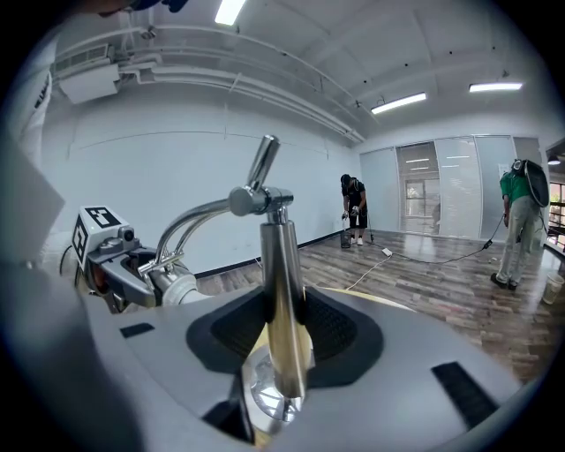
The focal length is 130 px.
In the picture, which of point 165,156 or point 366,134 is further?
point 366,134

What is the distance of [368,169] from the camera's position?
3603mm

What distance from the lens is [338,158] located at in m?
3.51

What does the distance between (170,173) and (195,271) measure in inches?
58.54

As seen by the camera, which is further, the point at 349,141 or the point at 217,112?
the point at 349,141

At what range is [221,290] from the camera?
4.893ft

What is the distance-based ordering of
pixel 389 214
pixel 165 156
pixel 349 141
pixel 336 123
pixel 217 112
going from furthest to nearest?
pixel 349 141 → pixel 389 214 → pixel 336 123 → pixel 217 112 → pixel 165 156

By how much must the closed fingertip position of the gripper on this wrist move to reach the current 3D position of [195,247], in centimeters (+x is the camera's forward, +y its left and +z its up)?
(164.3, 128.9, -31.7)

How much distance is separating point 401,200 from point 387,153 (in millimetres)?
1436

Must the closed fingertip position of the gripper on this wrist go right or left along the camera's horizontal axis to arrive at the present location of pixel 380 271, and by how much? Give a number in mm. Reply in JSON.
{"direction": "right", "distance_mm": 1321}

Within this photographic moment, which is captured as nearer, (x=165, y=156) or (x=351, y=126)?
(x=165, y=156)

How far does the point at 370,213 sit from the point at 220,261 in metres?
4.26

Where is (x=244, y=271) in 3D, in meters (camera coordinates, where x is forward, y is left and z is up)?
(1.979, 0.599, -0.766)

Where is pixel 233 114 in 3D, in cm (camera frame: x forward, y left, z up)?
(188.9, 87.6, 191.4)

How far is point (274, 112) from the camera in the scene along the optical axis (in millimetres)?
2320

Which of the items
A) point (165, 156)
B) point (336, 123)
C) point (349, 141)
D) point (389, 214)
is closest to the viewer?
point (165, 156)

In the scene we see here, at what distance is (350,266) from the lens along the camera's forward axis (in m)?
1.78

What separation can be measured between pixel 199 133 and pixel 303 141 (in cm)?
214.4

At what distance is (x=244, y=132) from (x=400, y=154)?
3.99 metres

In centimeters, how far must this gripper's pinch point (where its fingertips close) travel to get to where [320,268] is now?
192.4

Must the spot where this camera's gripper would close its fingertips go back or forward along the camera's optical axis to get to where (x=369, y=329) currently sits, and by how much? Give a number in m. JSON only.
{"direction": "back", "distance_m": 0.063}

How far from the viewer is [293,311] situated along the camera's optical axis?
0.248ft

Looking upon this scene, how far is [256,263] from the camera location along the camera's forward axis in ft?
7.34

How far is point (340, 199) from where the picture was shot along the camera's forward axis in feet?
11.63

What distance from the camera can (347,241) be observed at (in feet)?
8.16

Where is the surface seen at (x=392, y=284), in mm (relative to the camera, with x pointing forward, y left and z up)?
(1178, -1236, -703)

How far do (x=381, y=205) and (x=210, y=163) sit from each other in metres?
4.38
